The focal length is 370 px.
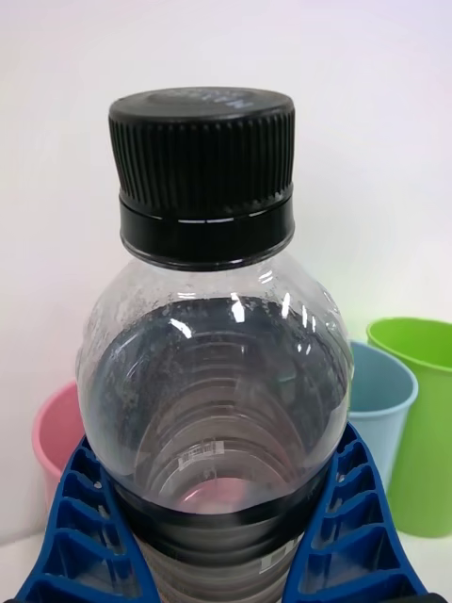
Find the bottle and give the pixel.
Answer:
(213,377)

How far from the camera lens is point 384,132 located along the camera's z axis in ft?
1.45

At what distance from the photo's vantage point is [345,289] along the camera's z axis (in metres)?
0.49

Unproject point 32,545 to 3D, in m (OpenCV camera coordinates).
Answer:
(-0.211, 0.265, 0.402)

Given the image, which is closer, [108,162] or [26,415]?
[108,162]

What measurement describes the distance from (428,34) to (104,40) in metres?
0.37

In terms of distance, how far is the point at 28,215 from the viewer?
1.047ft

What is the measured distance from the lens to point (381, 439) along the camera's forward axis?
1.015ft

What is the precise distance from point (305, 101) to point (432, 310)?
0.38 metres

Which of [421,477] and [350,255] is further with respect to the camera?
[350,255]

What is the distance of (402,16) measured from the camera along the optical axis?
407mm

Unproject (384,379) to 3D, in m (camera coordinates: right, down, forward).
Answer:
(0.166, 0.078, 0.382)

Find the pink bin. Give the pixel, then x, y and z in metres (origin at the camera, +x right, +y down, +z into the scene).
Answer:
[55, 439], at (-0.129, 0.103, 0.279)

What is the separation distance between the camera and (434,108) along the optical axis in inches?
18.13

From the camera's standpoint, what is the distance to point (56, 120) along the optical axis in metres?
0.31

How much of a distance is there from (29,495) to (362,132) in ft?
1.81

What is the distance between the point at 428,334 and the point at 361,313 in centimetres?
9.3

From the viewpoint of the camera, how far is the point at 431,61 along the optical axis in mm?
436

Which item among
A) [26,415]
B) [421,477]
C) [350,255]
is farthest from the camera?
[350,255]
